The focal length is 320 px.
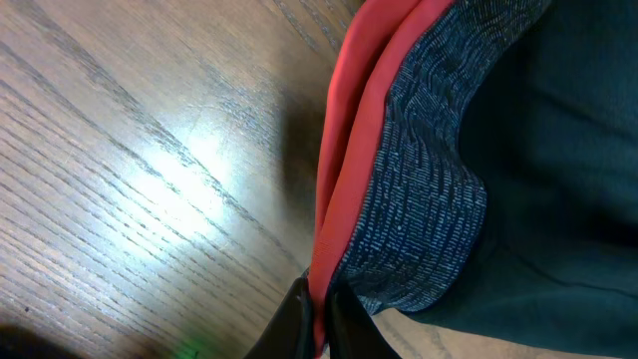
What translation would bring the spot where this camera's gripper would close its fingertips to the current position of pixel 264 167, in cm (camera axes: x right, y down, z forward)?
(-2.6, -4.0, 5.8)

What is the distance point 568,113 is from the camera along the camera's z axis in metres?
0.157

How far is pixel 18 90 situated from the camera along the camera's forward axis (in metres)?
0.133

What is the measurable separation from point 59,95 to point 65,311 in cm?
10.7

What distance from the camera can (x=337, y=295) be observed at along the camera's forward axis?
0.258ft

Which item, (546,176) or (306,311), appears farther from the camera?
(546,176)

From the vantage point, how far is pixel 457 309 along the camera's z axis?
0.172m

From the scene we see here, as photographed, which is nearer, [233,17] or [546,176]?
[233,17]

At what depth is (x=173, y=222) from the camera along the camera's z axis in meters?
0.155

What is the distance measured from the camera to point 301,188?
158mm

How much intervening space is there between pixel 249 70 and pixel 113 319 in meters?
0.144

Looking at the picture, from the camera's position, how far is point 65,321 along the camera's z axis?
0.163 metres

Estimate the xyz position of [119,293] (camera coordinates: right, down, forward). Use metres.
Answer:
(-0.102, 0.057, 0.162)

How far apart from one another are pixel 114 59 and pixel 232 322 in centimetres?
13.9

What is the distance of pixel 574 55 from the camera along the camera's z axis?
149 mm

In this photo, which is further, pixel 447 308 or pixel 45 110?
pixel 447 308

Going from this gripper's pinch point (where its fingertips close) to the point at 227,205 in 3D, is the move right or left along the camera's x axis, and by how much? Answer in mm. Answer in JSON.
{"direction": "left", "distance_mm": 44}

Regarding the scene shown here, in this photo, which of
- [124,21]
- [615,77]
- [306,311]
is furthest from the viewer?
[615,77]

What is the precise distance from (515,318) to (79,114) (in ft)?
0.800

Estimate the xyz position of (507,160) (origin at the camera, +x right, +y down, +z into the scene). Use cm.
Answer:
(9.4, -1.0, 16.3)

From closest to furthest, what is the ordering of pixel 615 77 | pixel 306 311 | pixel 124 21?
pixel 306 311 < pixel 124 21 < pixel 615 77

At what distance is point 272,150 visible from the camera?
15.1 cm

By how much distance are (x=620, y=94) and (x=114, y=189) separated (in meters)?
0.244

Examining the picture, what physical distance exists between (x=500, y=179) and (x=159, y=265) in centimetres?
17.8

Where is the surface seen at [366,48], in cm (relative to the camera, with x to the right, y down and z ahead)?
(1.7, -5.0, 12.3)

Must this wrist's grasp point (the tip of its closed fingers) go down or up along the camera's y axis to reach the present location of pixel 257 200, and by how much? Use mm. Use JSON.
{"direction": "up", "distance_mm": 24}

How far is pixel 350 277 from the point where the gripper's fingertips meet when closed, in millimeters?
11
